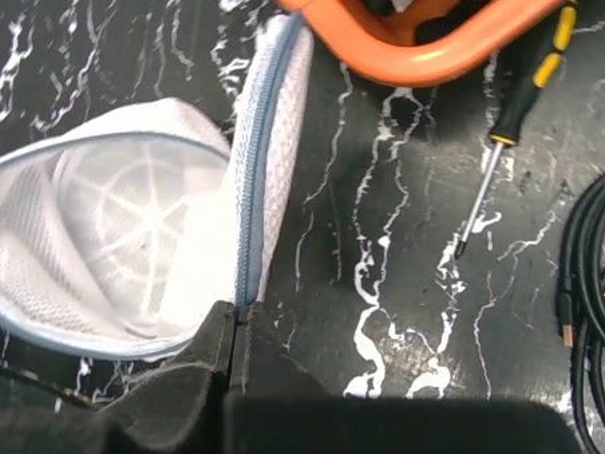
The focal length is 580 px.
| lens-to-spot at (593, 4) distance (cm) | 34 |
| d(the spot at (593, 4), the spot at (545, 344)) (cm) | 20 |
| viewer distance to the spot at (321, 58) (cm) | 39 |
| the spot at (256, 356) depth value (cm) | 10 |
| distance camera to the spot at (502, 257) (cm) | 36 |
